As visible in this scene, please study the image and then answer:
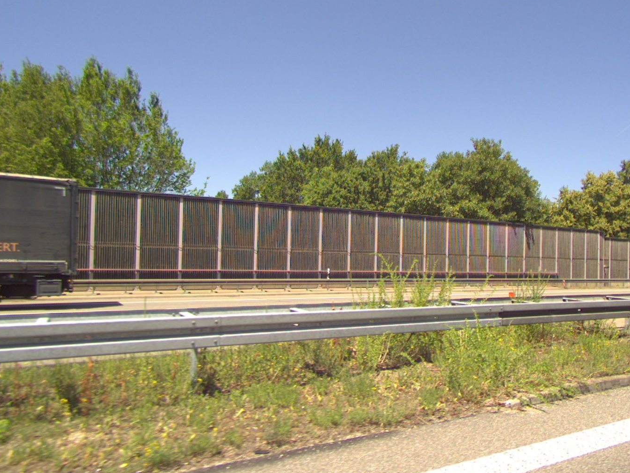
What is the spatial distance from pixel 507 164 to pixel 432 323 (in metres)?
35.0

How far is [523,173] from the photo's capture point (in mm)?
37317

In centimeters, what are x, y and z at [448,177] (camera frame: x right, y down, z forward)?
(1146, -489, 3902)

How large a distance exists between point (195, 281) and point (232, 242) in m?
3.20

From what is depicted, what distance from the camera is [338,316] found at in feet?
16.8

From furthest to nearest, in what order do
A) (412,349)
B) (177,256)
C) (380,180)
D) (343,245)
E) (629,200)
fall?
(629,200), (380,180), (343,245), (177,256), (412,349)

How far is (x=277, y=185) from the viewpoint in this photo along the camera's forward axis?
6711cm

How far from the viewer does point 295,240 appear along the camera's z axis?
26.5m

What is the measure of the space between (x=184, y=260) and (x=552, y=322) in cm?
1939

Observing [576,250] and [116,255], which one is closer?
[116,255]

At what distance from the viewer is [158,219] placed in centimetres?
2320

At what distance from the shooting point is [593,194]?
46.7 m

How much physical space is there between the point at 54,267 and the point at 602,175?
51404 mm

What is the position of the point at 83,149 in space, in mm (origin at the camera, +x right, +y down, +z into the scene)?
(-11299, -4068, 23089)

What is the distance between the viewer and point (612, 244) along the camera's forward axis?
42479 millimetres

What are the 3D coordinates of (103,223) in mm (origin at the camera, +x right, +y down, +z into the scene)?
(-6855, -393, 15206)

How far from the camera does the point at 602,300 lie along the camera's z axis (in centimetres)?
741

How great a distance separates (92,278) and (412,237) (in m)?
20.5

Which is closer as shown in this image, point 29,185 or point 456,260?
point 29,185

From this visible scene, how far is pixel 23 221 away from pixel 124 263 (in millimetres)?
3034

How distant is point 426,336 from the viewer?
6702mm

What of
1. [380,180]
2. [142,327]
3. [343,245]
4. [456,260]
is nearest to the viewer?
[142,327]

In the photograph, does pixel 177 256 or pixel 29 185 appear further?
pixel 177 256
